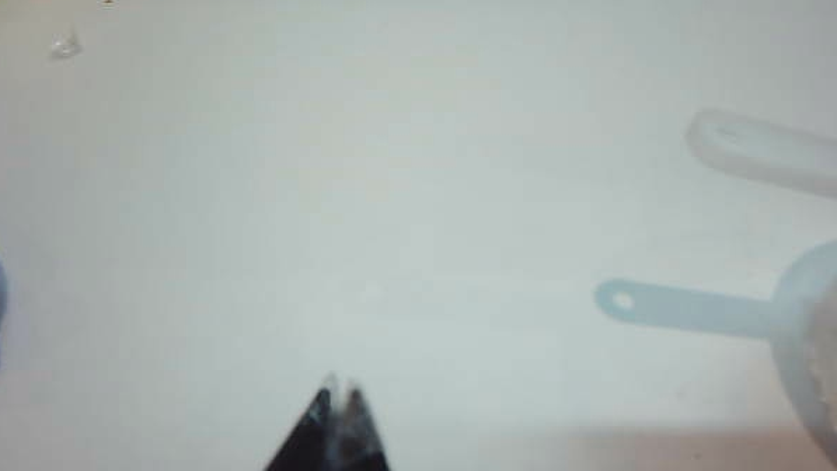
After exchanging the two side halves of this picture, would the right half contain the shovel handle seen at [760, 150]?
(A) yes (B) no
(B) no
Which side of the shovel handle seen at [760, 150] is its far side from the gripper, left or right, as the camera sees it?
(A) left (B) right
(B) right
